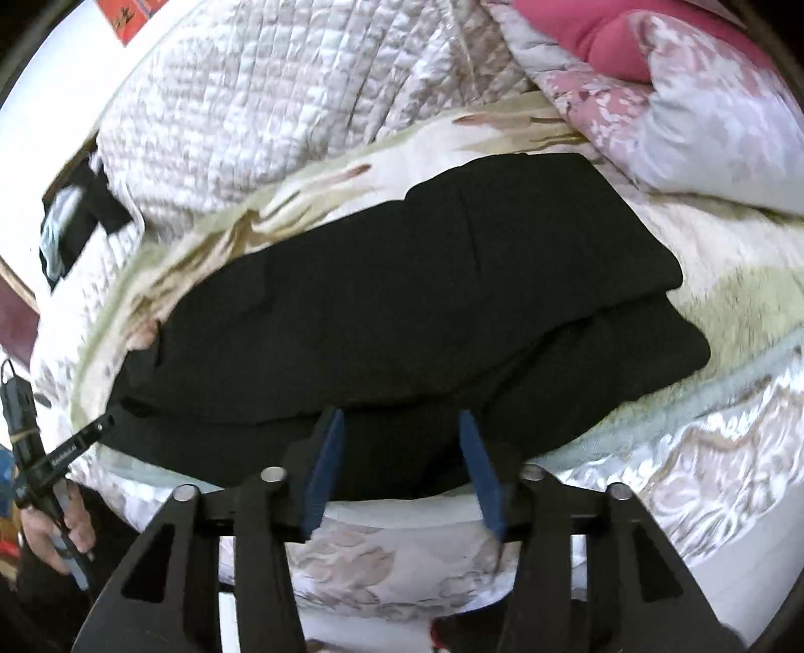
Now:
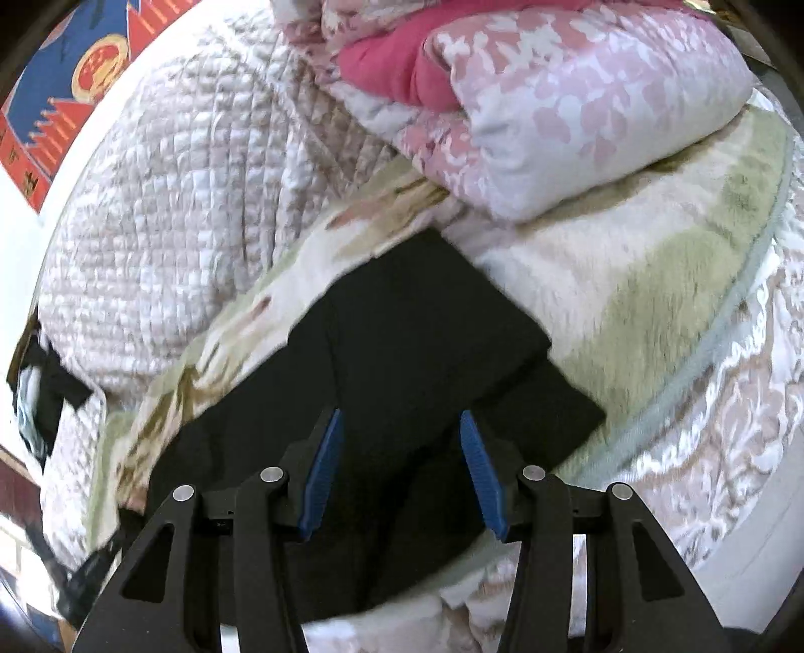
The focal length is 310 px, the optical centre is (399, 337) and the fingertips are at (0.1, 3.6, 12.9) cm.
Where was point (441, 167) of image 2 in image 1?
[590, 116]
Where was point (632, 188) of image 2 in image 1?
[744, 216]
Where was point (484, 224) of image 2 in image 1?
[619, 177]
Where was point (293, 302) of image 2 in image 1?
[401, 173]
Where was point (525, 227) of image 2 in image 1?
[658, 196]
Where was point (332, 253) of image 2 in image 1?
[458, 144]
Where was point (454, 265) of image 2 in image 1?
[602, 191]
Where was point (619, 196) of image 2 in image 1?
[733, 216]
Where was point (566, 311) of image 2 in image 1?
[686, 271]
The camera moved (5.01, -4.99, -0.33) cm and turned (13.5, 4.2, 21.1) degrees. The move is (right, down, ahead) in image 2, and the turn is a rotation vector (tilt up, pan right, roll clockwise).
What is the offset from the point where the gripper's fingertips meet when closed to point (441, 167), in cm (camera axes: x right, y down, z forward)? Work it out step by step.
Match in image 1: (590, 116)
Lens distortion: too large to triangulate
Estimated depth ~ 26.6 cm
Right of the camera ~ 4.1 cm
Down from the camera ~ -16.5 cm
Offset = (right, down, depth) - fingertips = (4.1, -16.5, 26.6) - (0.1, 3.6, 12.9) = (4.0, -20.1, 13.7) cm
Between the fingers? no
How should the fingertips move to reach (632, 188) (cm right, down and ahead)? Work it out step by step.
Match in image 1: (744, 216)
Lens distortion: too large to triangulate
Estimated depth ~ 15.8 cm
Right of the camera ~ 17.0 cm
Down from the camera ~ -10.8 cm
Offset = (right, down, depth) - fingertips = (17.0, -10.8, 15.8) - (0.1, 3.6, 12.9) = (16.9, -14.4, 2.9) cm
Between the fingers? no
